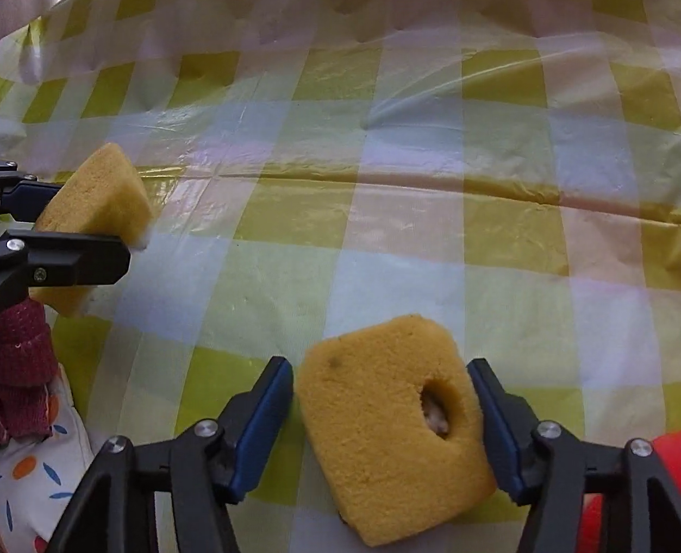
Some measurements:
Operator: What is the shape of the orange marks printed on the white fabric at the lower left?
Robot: The orange marks are rounded, roughly oval spots.
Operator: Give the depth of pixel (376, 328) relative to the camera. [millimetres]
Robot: 105mm
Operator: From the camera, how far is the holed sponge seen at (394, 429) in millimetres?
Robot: 88mm
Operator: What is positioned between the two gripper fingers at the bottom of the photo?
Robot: A yellow sponge with a hole
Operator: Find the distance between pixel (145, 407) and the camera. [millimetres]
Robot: 122mm
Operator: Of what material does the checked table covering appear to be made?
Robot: Thin, shiny plastic
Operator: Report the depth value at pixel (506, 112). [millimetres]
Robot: 166mm
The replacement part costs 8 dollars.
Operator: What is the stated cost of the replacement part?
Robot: The replacement part costs 8 dollars.
